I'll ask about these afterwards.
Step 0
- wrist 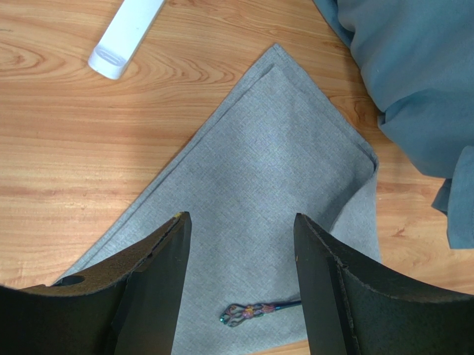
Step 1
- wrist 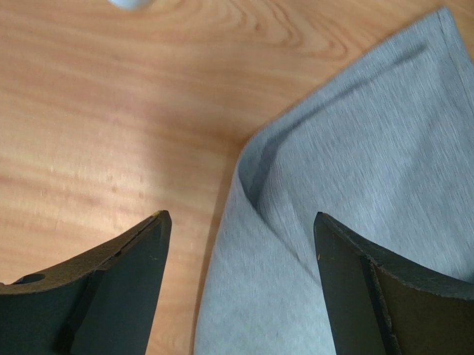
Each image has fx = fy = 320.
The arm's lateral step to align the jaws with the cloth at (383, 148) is 92 mm to the right.
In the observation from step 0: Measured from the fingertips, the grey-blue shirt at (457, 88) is 231 mm away.
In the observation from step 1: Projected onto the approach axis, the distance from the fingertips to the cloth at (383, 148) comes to 71 mm.
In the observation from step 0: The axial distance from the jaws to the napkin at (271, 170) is 168 mm.
